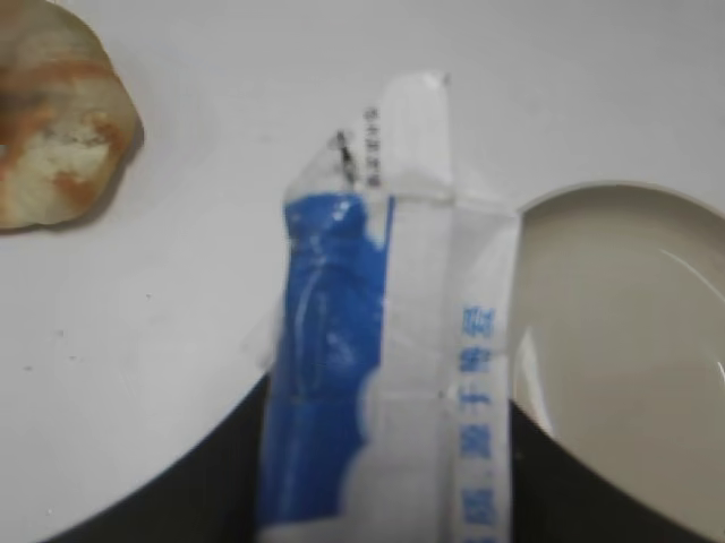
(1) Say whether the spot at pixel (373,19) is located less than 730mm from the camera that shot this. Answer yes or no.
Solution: yes
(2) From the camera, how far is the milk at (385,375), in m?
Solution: Roughly 0.068m.
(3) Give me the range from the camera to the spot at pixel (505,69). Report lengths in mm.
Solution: About 323mm from the camera.
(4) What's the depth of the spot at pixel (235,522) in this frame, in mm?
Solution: Its depth is about 67mm.
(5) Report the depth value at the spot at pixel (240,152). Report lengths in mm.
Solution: It's roughly 264mm from the lens.
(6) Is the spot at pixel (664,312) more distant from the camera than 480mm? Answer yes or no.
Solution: no
